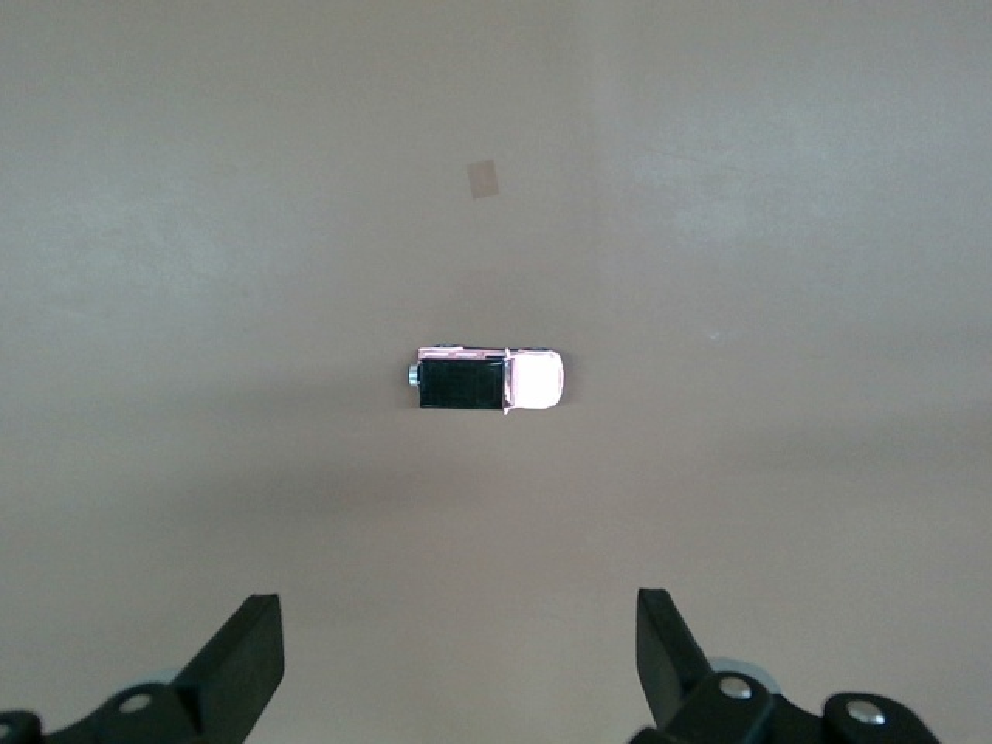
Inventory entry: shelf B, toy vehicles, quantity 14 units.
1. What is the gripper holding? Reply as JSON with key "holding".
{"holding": null}
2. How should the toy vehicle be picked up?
Grip it gently across its narrow sides, near the middle of the body.
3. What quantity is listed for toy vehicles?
The listed quantity is 14 units.
4. Is the pink jeep toy at (489, 380) within a radius of 70cm around the gripper fingertips?
yes
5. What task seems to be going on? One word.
Grasping
